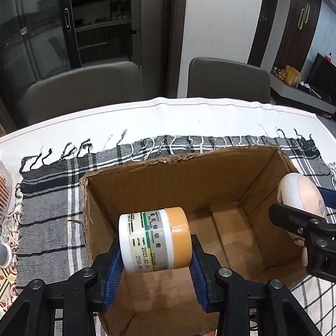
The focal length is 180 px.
1. Judging by the image, how wide do you think the white jar at pixel x=154, y=240 is?
1. 3.9 cm
2. 8.4 cm
1
